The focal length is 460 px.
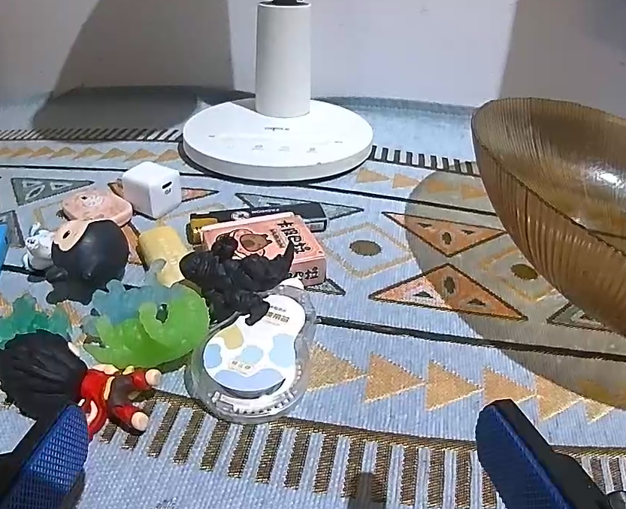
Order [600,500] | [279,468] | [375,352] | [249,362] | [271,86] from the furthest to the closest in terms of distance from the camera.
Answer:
[271,86]
[375,352]
[249,362]
[279,468]
[600,500]

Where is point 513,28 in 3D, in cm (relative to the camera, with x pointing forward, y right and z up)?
(38.1, 19.7, 21.9)

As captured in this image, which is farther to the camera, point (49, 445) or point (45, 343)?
point (45, 343)

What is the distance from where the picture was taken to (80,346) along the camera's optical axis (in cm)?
19.5

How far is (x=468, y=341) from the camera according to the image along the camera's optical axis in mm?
214

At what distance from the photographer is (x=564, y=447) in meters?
0.163

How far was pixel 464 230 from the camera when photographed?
0.295 metres

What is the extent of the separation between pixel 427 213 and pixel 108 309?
0.690 feet

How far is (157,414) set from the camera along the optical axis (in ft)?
0.555

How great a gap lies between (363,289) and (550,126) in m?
0.220

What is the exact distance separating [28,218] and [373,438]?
0.265 metres

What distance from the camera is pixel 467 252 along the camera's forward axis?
0.274 metres

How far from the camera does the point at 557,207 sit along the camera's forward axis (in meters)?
0.315

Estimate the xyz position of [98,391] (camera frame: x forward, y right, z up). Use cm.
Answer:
(15.7, -8.1, -5.2)

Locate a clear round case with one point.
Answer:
(251, 362)

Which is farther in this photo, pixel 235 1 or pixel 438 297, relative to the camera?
pixel 235 1

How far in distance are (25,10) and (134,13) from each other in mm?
157

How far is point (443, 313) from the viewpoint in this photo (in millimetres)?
230
